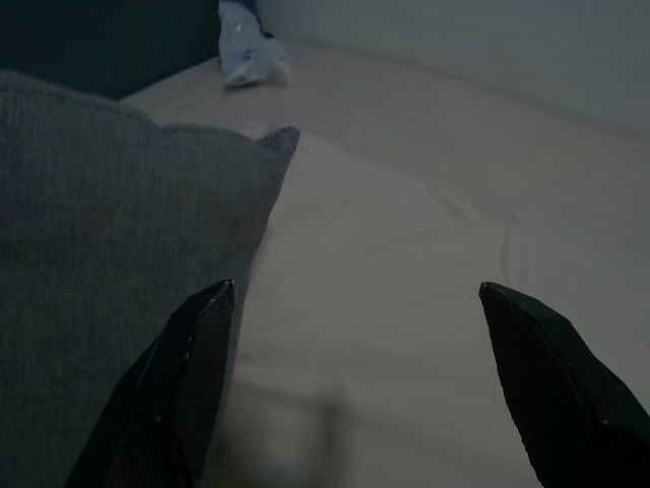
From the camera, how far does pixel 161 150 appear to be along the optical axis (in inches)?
6.32

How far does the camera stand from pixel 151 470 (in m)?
0.068

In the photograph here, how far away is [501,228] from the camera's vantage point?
415mm

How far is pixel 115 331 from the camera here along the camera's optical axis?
14.3 cm

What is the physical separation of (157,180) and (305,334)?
188 millimetres

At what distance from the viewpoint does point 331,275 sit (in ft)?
1.153

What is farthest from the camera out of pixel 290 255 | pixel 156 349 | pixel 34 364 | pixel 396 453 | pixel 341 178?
pixel 341 178

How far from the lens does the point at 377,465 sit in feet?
0.865

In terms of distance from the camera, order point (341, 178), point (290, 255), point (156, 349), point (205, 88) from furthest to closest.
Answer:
point (205, 88) → point (341, 178) → point (290, 255) → point (156, 349)

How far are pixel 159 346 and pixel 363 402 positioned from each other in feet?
0.757

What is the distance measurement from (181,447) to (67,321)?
87 mm

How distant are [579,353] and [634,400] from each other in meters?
0.011

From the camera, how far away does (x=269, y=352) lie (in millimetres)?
304

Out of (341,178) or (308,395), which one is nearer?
(308,395)

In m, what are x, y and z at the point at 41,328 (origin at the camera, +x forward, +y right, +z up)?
(0.129, -0.088, -0.029)

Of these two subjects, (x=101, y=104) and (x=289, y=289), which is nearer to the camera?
(x=101, y=104)

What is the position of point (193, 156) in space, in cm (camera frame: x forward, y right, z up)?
(17.0, -5.3, 3.4)

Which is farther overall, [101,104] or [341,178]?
[341,178]

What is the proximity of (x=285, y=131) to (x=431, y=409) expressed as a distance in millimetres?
205

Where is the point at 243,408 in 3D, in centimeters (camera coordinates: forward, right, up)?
(28.6, -5.6, -11.8)

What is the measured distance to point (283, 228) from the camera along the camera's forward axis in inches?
15.47

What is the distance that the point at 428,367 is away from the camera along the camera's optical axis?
29.8 cm

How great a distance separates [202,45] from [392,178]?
0.625 meters
